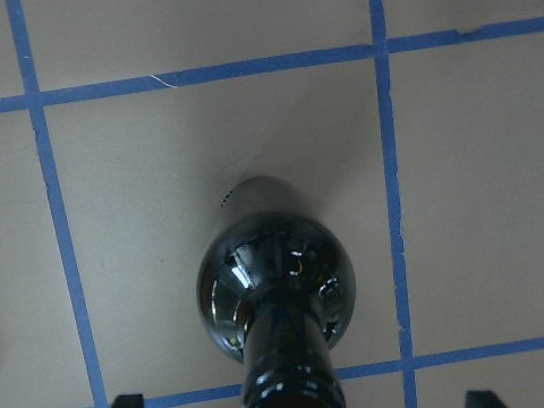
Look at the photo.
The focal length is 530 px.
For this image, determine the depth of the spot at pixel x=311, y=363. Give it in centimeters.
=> Approx. 14.7 centimetres.
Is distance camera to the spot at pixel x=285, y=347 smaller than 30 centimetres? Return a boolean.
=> True
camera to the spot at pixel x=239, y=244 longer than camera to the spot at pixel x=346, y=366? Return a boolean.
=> False
